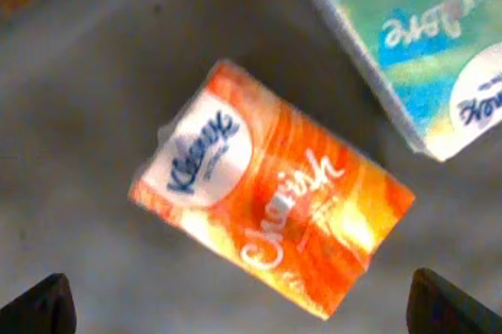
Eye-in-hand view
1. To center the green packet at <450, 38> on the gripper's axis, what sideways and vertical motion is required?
6.3 centimeters to the right, 3.6 centimeters up
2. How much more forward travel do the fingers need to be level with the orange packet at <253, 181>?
4.6 centimeters
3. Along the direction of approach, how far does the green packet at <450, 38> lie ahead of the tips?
6.7 centimeters
